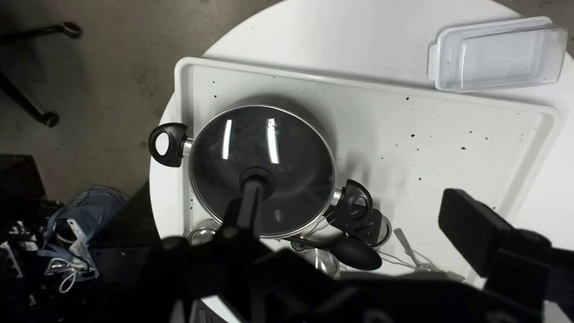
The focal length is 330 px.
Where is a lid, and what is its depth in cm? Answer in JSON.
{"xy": [256, 138], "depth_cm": 52.1}
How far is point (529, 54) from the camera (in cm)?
49.3
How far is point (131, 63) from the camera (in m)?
1.321
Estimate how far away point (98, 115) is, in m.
1.437
